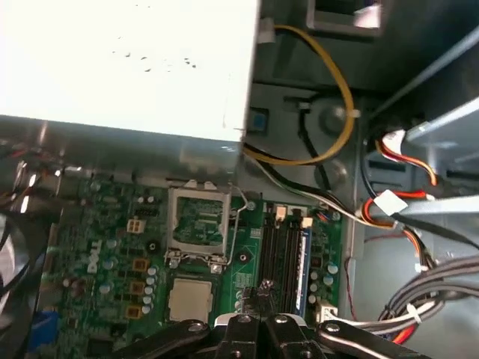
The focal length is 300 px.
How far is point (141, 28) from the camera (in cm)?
11.7
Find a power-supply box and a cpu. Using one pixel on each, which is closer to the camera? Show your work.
Power-supply box: pixel (126, 68), depth ≈ 11.5 cm
Cpu: pixel (189, 299), depth ≈ 23.3 cm
Comparison: 11.5 < 23.3
Closer to the camera: power-supply box
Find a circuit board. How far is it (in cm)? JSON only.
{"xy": [105, 247], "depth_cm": 24.3}
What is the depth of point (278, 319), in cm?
10.8
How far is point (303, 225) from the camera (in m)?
0.228
